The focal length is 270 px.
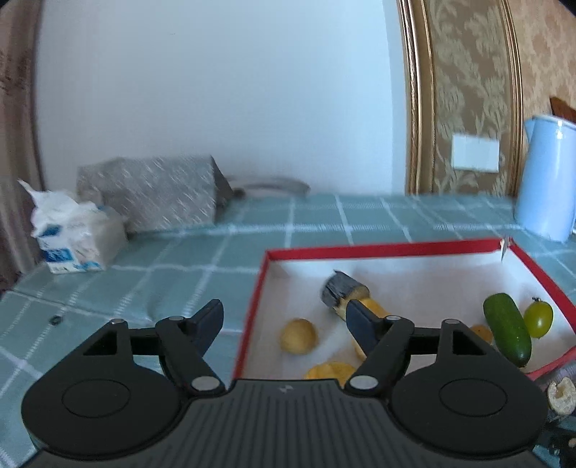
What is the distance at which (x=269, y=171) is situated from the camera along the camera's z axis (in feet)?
2.35

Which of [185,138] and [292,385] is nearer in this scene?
[292,385]

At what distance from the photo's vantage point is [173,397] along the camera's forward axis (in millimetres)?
52

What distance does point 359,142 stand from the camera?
2.206 ft

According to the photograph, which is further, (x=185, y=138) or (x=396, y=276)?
(x=185, y=138)

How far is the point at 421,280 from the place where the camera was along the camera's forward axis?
0.27 metres

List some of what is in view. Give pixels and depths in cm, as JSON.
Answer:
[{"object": "tissue pack", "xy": [72, 230], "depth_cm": 30.5}]

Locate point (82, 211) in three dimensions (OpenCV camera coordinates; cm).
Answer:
(-30.2, -4.2, 31.6)

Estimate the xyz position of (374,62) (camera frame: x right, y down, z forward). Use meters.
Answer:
(0.234, -0.472, 0.574)

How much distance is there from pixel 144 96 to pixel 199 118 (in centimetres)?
19.8

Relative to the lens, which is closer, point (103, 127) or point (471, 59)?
point (471, 59)

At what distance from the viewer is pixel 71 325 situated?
225 mm

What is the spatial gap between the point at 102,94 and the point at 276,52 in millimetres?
559

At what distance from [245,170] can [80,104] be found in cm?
64.4

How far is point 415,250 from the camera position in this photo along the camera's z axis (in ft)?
0.94

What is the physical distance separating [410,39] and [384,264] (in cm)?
55.3

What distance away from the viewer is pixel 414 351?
0.08 meters

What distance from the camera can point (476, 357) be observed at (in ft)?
0.20
